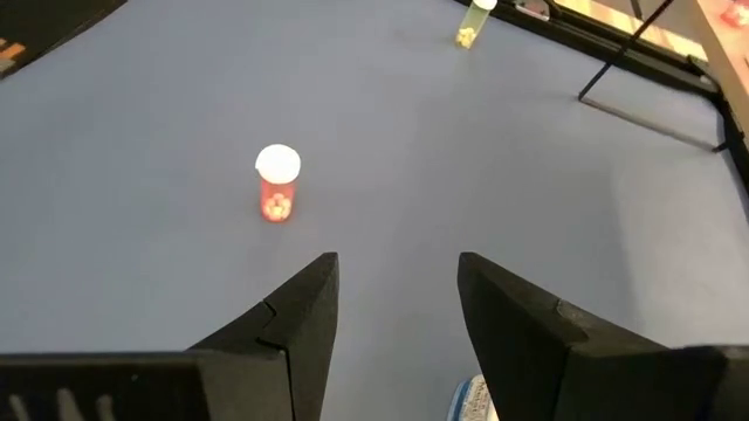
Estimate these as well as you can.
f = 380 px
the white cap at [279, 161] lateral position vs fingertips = 70 mm to the left
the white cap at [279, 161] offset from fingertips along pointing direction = 142 mm
